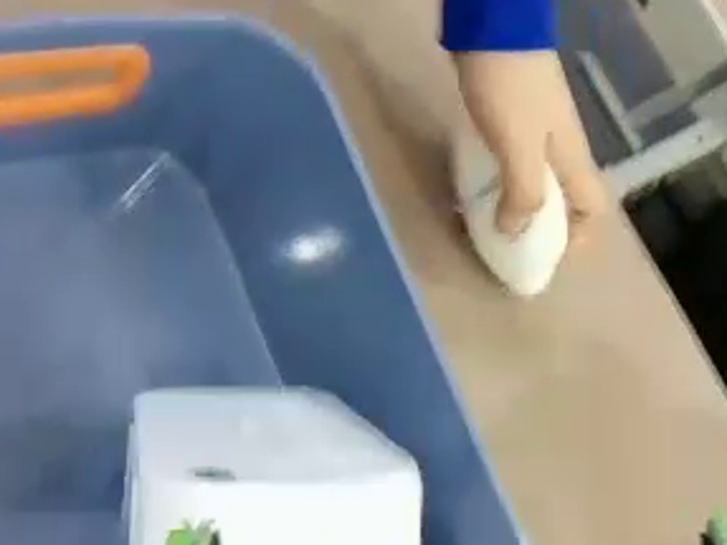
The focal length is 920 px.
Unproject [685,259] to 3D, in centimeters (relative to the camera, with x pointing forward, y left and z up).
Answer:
(205.3, -74.8, 3.3)

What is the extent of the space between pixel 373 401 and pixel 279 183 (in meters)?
0.097

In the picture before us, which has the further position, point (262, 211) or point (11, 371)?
point (262, 211)

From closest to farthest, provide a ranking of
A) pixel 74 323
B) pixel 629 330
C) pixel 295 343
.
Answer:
pixel 74 323 → pixel 295 343 → pixel 629 330

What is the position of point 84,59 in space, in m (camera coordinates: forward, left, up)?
(0.312, 0.100, 0.075)

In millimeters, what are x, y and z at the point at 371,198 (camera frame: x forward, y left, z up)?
(346, -3, 28)

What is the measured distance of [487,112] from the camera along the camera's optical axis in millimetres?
454

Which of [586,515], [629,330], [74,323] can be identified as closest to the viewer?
[74,323]

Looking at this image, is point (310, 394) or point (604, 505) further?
point (604, 505)

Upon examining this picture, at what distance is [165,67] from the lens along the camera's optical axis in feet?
1.131

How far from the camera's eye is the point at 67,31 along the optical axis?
0.973ft

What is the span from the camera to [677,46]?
2949 millimetres

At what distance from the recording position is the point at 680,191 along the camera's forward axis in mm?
2316

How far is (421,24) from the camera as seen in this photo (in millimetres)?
569

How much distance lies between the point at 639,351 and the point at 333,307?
1.003 ft

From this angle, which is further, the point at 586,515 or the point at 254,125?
the point at 586,515

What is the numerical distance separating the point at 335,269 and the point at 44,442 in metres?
0.130

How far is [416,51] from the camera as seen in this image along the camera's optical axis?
21.89 inches

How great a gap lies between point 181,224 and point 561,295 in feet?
0.871

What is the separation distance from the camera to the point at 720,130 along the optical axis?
4.845 feet

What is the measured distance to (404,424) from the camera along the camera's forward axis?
0.348m

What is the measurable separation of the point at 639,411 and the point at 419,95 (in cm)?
24.6

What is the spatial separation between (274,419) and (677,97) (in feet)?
7.973
